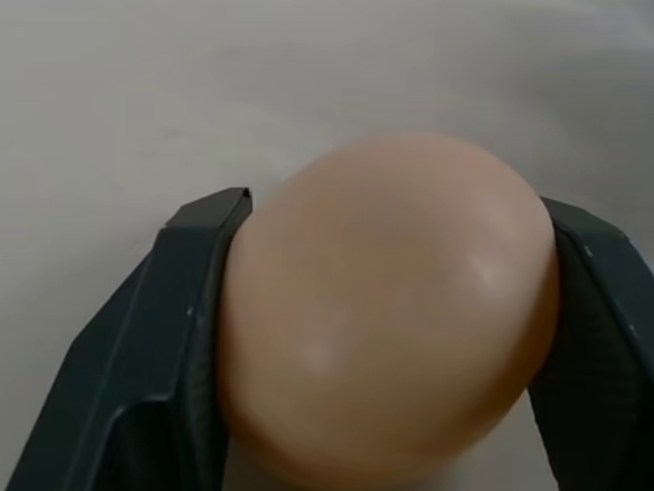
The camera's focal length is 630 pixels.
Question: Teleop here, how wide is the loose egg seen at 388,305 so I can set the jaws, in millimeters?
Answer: 38

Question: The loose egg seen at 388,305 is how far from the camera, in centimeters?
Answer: 6.6

